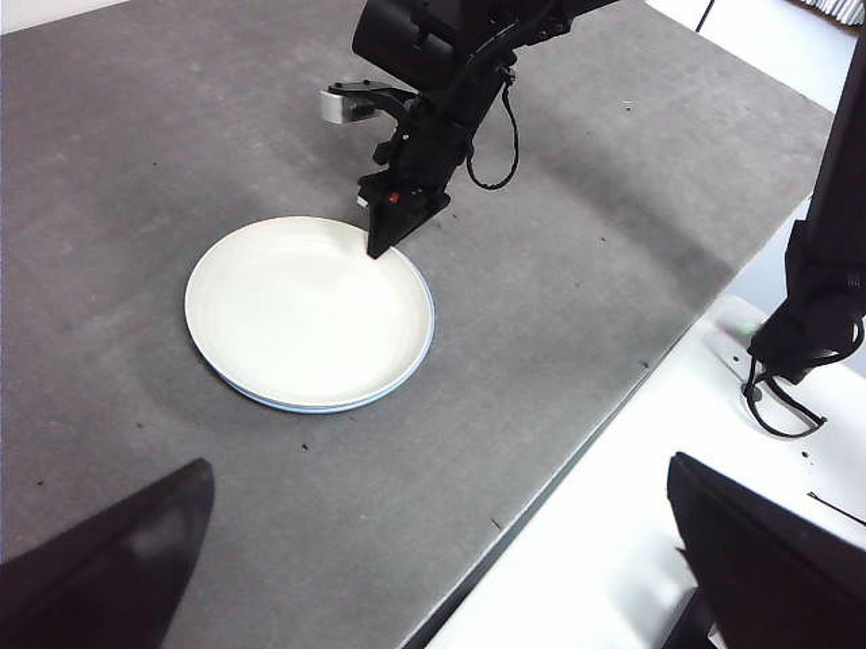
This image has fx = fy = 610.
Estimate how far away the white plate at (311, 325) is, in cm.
50.9
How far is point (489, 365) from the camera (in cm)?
55.2
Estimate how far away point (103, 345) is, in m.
0.50
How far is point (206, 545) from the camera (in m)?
0.43
